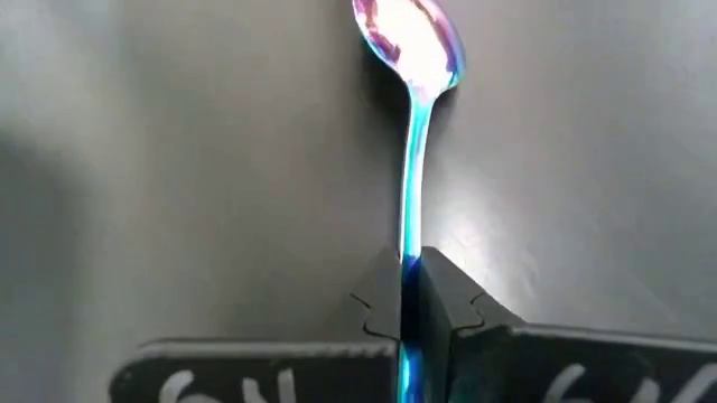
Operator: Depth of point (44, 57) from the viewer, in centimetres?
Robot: ~14.6 cm.
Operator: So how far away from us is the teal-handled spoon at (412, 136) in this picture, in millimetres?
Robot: ~115 mm.
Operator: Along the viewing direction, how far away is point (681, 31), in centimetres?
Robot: ~13.2 cm.
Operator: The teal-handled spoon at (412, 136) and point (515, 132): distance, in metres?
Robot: ~0.038 m.
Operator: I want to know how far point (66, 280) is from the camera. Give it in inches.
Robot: ~4.7 in.
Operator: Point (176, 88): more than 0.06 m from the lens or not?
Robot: Yes.
